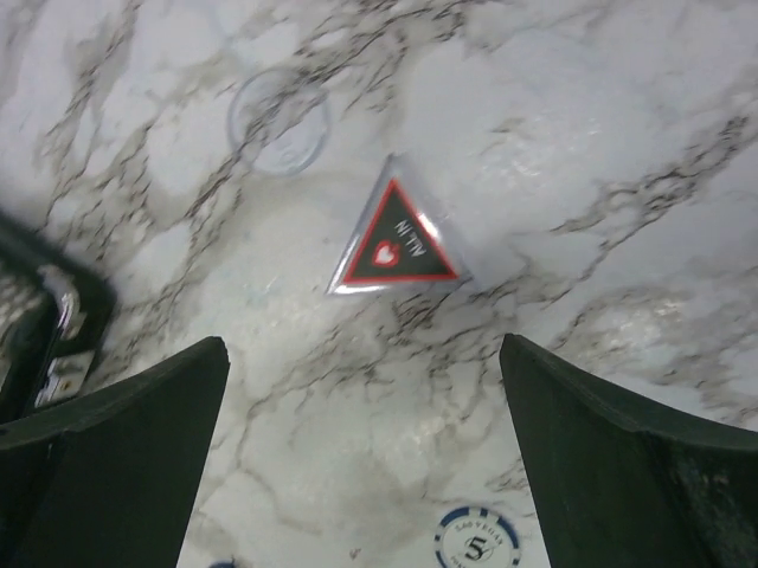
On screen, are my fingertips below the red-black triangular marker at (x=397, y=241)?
Yes
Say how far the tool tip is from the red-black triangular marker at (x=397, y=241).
About 2.8 inches
